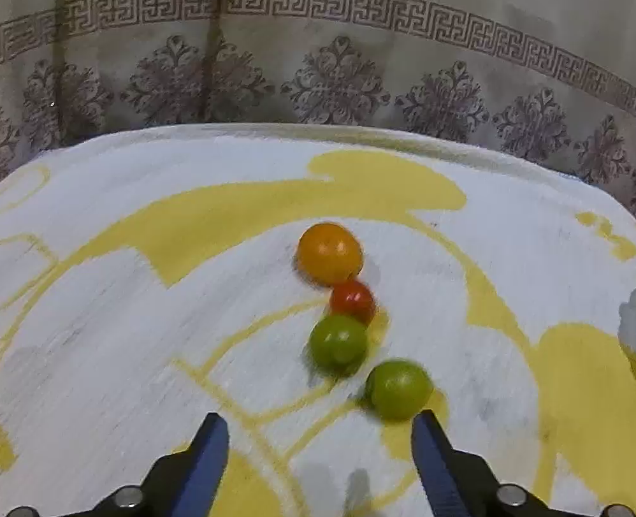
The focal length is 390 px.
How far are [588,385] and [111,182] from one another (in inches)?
15.43

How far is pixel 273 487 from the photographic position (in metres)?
0.138

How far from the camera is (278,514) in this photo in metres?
0.129

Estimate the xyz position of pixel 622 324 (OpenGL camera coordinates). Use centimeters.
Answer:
(24.4, -4.2, -24.3)

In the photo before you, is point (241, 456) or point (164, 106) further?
point (164, 106)

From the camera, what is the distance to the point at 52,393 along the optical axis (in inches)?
5.90

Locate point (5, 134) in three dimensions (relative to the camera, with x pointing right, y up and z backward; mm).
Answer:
(-354, 161, -330)

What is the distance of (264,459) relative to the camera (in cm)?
14.7

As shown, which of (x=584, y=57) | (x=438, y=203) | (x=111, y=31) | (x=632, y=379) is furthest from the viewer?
(x=584, y=57)

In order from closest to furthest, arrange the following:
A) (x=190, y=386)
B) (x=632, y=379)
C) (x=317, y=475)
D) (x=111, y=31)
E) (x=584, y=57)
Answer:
(x=317, y=475)
(x=190, y=386)
(x=632, y=379)
(x=111, y=31)
(x=584, y=57)

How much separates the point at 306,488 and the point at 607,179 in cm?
72.0

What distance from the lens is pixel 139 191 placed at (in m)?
0.292

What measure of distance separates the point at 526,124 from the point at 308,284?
0.482m

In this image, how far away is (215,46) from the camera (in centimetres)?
41.2

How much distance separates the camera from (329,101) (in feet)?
1.613

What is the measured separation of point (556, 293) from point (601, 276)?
7.5 cm

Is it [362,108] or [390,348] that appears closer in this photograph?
[390,348]

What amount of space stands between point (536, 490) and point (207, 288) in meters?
0.208

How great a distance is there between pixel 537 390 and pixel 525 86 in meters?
0.468

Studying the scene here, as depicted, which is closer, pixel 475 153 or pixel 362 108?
pixel 475 153

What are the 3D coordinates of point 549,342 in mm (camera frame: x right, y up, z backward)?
(153, -50, -223)

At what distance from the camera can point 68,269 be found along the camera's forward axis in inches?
8.51

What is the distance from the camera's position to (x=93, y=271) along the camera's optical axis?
0.217 meters
